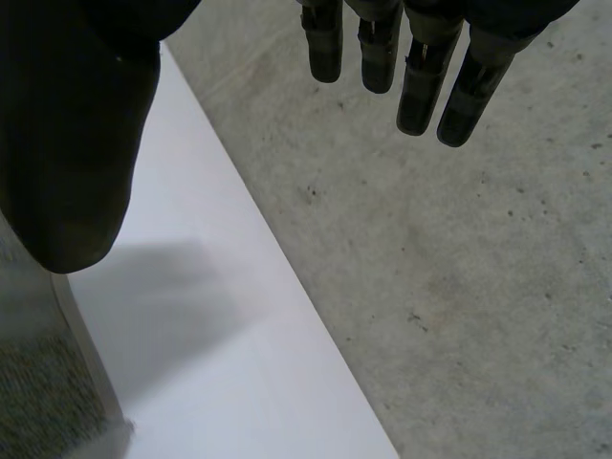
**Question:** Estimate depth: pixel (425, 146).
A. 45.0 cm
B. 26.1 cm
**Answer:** A

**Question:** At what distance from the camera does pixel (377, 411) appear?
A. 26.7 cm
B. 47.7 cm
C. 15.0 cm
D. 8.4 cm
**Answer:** B

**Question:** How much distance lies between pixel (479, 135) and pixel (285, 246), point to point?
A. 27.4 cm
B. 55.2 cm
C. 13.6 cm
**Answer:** A

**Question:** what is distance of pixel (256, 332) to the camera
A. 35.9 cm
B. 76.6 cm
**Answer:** A

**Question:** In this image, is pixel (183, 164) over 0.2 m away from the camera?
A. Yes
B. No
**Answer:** A

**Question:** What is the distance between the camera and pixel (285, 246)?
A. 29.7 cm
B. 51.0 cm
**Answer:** B

